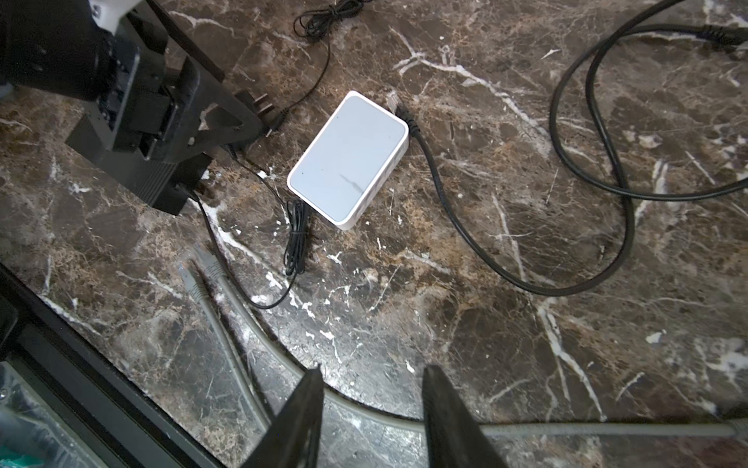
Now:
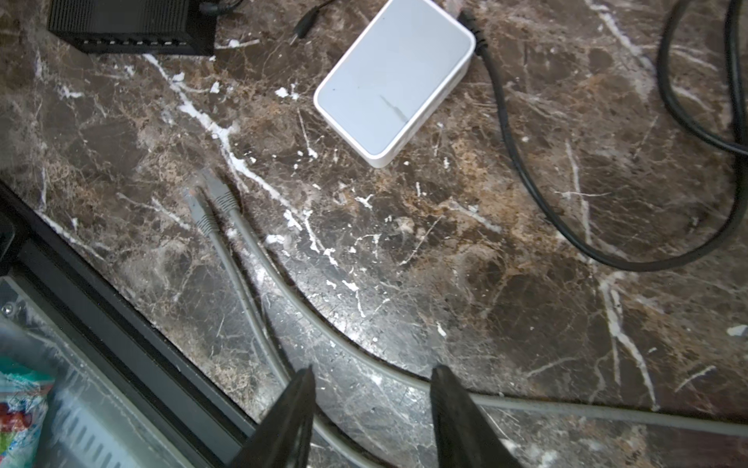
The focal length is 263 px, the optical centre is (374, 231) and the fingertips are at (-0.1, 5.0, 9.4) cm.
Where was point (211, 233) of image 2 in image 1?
[201, 300]
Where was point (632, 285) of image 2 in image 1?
[563, 308]
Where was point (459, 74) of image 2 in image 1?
[400, 151]
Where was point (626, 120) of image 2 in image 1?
[535, 174]
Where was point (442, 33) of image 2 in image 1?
[383, 124]
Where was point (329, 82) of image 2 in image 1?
[299, 166]
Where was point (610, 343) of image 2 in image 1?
[554, 361]
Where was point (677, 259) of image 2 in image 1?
[591, 281]
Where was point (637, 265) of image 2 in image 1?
[560, 290]
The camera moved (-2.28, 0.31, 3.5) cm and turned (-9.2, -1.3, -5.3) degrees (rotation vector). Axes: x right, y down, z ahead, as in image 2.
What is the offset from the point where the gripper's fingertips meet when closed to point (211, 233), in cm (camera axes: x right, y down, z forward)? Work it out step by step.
Same point in image 1: (201, 300)
Lens distortion: small
Corrected for the turn = (201, 300) rotated by (9.2, 1.3, 5.3) degrees = (210, 241)
Shift in y = 241 − 233 = 8 px, too small to triangulate
Estimated depth ≈ 21.2 cm
Right of the camera = (x − centre x) × depth ÷ focal length = (211 − 374) × 21.2 ÷ 263 = -13.1 cm
Down from the camera = (y − centre y) × depth ÷ focal length = (233 − 231) × 21.2 ÷ 263 = 0.2 cm
From the fingertips = (right, down, depth) − fingertips = (-13.1, 0.2, 21.2) − (-0.1, 5.0, 9.4) = (-13.0, -4.8, 11.8) cm
Between the fingers? no
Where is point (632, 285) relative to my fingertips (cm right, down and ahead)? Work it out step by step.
Same point in image 1: (563, 308)
Lens distortion: small
Corrected for the turn = (563, 308) rotated by (9.2, 1.3, 5.3) degrees = (559, 282)
Shift in x = 559 − 632 = -73 px
Pixels from centre = 559 − 374 = 185 px
Depth = (focal length × move right − pixels from centre × move ahead) ÷ shift = (263 × (-2.28) − 185 × 3.5) ÷ (-73) = (-599.64 − 647.5) ÷ (-73) = -1247.14 ÷ (-73) = 17.1 cm
Right of the camera ≈ 16.9 cm
Down from the camera ≈ 3.3 cm
From the fingertips = (right, down, depth) − fingertips = (16.9, 3.3, 17.1) − (-0.1, 5.0, 9.4) = (17.0, -1.7, 7.7) cm
Between the fingers? no
